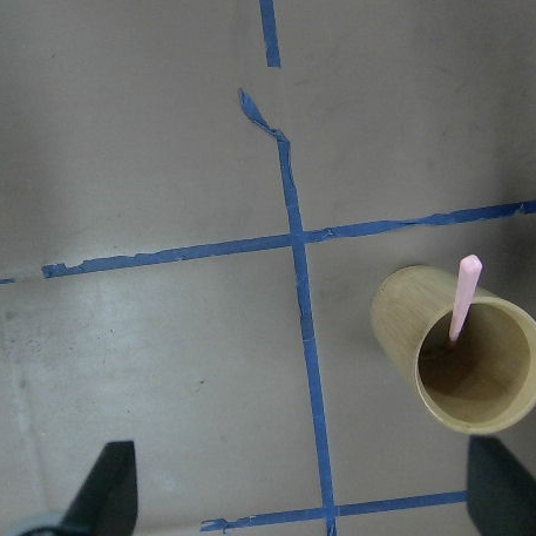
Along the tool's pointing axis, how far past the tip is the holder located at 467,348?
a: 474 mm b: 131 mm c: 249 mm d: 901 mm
c
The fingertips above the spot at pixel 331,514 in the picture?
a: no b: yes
b
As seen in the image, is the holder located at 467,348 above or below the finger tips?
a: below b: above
b
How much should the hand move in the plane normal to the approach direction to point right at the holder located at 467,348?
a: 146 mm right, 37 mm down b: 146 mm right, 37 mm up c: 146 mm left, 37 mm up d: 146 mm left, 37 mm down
a
